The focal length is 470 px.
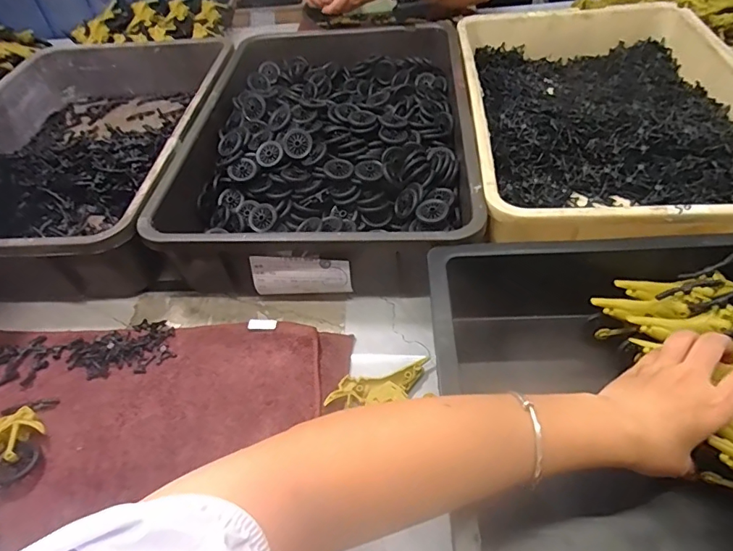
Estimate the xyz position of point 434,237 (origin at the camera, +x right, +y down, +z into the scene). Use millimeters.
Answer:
(64, -36, 446)

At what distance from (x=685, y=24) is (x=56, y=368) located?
37.62 inches

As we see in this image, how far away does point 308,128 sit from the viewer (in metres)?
0.617

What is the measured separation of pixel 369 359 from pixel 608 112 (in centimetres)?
45.6

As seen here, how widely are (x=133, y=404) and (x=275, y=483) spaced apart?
0.308 meters

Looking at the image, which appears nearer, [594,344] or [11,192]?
[594,344]

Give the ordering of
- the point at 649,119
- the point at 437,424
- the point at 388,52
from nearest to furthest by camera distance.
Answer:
1. the point at 437,424
2. the point at 649,119
3. the point at 388,52

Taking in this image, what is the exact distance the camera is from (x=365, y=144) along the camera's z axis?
60.7 centimetres

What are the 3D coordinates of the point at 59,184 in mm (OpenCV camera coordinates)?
(-415, -123, 640)

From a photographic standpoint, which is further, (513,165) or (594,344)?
(513,165)

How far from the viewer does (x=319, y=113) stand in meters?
0.637

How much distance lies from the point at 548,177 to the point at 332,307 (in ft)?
1.083

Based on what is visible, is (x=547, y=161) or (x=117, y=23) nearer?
(x=547, y=161)

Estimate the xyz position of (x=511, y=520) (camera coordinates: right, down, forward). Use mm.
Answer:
(112, 189, 367)

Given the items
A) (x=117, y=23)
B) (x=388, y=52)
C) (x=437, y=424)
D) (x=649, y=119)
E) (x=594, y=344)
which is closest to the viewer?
(x=437, y=424)

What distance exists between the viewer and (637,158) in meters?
0.583

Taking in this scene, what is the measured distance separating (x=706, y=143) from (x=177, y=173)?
0.619m

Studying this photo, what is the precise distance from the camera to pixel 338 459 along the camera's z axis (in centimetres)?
22.3

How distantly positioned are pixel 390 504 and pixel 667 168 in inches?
21.43

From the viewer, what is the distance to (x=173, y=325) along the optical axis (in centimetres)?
51.8

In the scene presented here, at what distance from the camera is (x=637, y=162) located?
0.583 metres

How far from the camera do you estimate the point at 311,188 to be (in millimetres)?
588

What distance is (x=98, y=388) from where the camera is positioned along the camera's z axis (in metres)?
0.465
